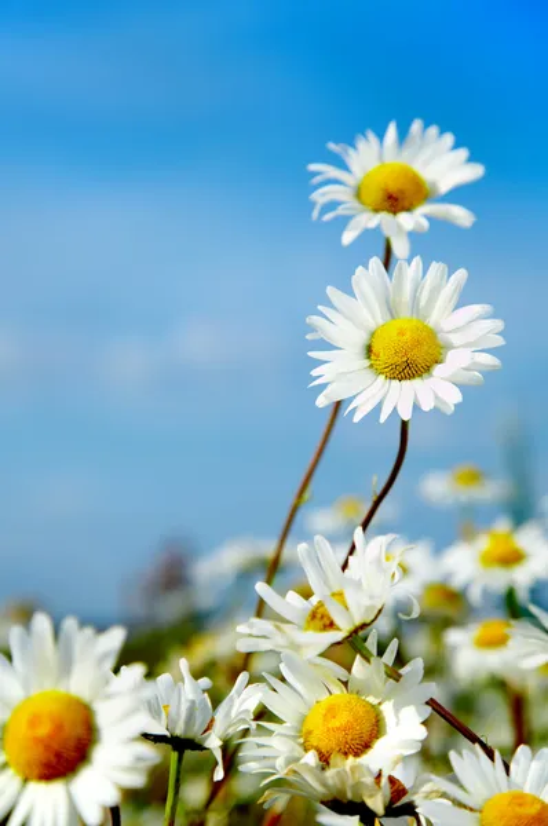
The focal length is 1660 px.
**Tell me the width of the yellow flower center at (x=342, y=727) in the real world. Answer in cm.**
approx. 1.6 cm

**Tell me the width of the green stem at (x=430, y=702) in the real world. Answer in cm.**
approx. 0.2 cm

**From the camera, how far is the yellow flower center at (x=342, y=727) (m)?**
approx. 0.336 m

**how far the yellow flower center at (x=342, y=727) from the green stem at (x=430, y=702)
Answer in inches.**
approx. 0.9 in

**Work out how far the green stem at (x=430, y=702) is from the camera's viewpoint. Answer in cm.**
approx. 34.9 cm

